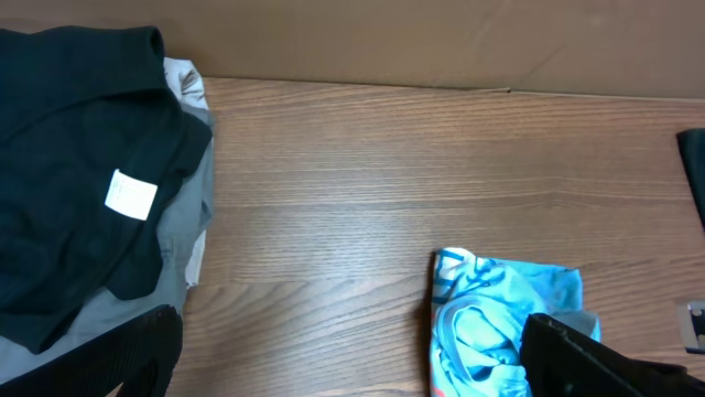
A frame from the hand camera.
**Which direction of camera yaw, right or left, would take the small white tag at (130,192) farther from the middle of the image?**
right

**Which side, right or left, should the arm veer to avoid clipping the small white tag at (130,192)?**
right

